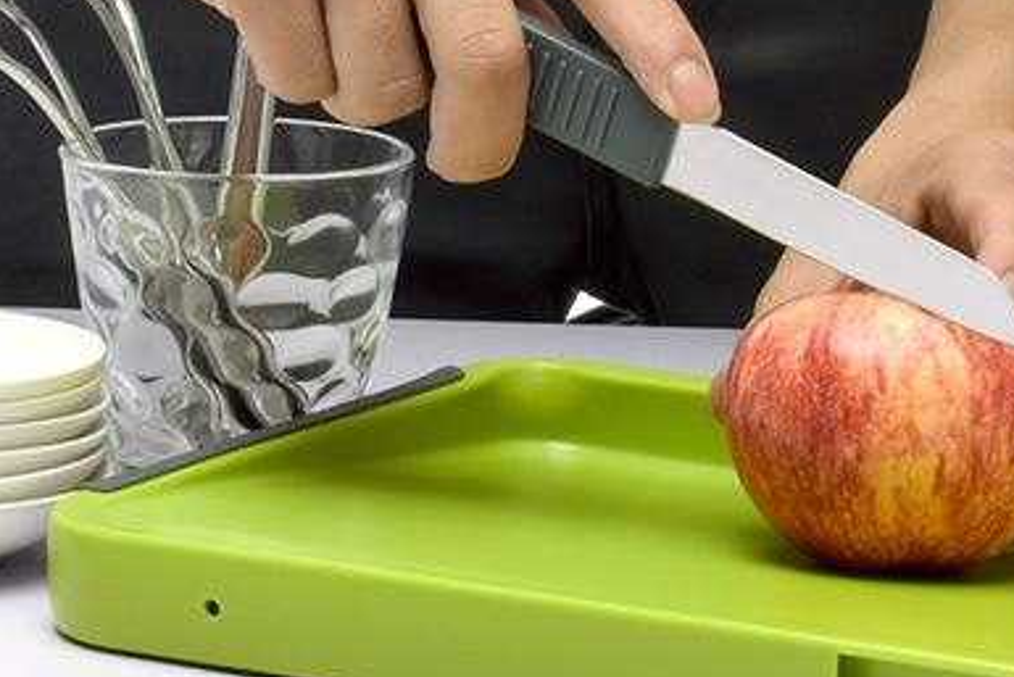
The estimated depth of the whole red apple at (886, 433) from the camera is 84.4 centimetres.
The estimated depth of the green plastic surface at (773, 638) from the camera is 78.1 centimetres.
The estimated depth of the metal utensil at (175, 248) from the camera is 91.4 centimetres.
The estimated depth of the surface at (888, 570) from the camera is 86.6 centimetres.
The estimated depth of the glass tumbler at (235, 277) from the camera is 91.8 centimetres.
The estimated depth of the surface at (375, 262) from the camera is 94.9 centimetres.
